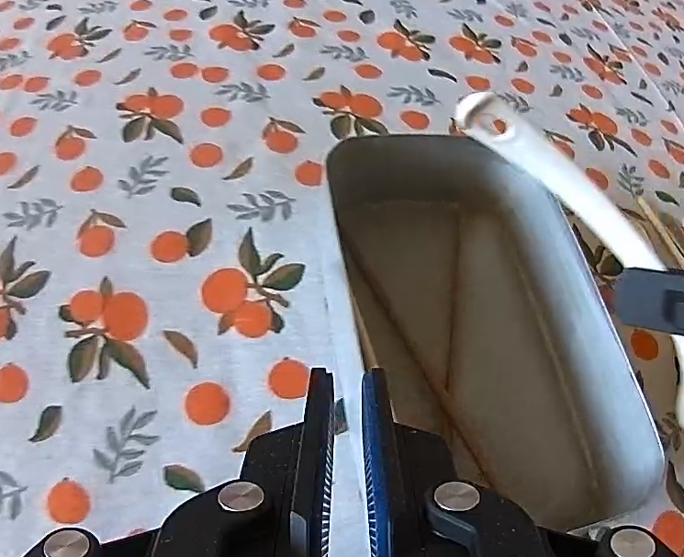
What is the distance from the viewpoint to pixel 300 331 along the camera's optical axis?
0.284 m

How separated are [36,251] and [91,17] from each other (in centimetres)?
25.8

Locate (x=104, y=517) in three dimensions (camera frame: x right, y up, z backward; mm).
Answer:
(-103, -105, -216)

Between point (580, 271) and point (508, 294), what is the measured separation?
0.056 metres

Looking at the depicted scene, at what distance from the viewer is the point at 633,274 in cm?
16.6

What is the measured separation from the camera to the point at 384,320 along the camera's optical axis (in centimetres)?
29.1

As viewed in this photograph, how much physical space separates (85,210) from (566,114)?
36.9 centimetres

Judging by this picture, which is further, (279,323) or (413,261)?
(413,261)

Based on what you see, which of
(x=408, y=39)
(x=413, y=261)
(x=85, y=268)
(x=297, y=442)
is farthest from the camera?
(x=408, y=39)

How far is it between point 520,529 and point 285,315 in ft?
0.728

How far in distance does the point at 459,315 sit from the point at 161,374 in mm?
157

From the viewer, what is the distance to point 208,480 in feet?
0.768

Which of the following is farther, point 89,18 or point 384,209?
point 89,18

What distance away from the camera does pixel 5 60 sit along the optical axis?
1.255 ft

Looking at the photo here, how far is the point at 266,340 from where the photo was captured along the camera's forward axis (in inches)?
10.94

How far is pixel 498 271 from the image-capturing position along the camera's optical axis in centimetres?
32.1

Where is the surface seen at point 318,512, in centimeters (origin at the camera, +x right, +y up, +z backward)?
(-0.4, -3.6, -8.2)

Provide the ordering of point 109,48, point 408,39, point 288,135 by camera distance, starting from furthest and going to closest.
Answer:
point 408,39 > point 109,48 > point 288,135

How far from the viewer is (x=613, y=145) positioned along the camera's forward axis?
1.351ft

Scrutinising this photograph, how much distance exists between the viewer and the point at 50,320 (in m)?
0.265

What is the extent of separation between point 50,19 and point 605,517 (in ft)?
1.818

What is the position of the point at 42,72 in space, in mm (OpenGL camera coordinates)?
(-235, 158, -376)

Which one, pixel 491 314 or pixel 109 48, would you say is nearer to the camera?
pixel 491 314
